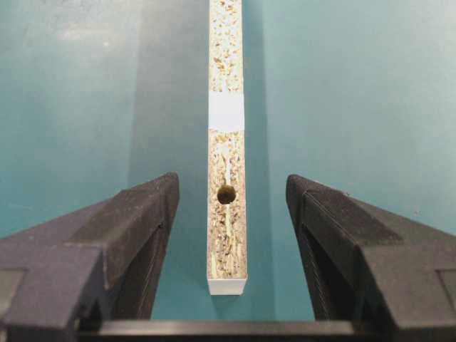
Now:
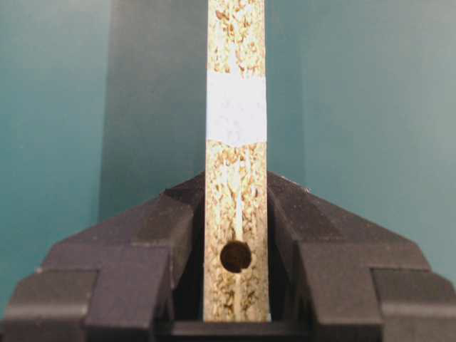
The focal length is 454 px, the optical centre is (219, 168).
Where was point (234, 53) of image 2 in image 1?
[225, 81]
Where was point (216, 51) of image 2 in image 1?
[214, 80]
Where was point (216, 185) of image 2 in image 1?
[214, 154]
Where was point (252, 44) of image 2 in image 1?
[235, 76]
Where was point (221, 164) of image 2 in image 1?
[217, 142]
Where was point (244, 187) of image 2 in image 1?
[231, 155]
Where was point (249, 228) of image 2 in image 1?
[234, 178]
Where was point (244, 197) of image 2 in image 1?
[231, 161]
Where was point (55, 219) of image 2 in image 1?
[98, 198]
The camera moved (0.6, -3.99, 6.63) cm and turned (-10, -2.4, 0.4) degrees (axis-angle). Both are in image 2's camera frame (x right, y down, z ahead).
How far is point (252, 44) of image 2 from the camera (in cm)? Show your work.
Match in image 1: (235, 76)
Lens distortion: small
Corrected for the turn = (235, 76) rotated by (10, 2.4, -0.4) degrees = (255, -11)
Parallax in y = -11 − 44 = -55 px
Pixels from centre = -11 − 168 = -179 px
Depth = (focal length × move down − pixels from centre × move ahead) ÷ parallax = (454 × (-3.99) − (-179) × 6.63) ÷ (-55) = (-1811.46 − (-1186.77)) ÷ (-55) = -624.69 ÷ (-55) = 11.4 cm
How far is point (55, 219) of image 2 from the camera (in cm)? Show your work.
Match in image 1: (98, 198)
Lens distortion: small
Corrected for the turn = (98, 198) rotated by (10, 2.4, -0.4) degrees = (118, 119)
Parallax in y = 119 − 219 = -100 px
Pixels from centre = 119 − 168 = -49 px
Depth = (focal length × move down − pixels from centre × move ahead) ÷ parallax = (454 × (-3.99) − (-49) × 6.63) ÷ (-100) = (-1811.46 − (-324.87)) ÷ (-100) = -1486.59 ÷ (-100) = 14.9 cm
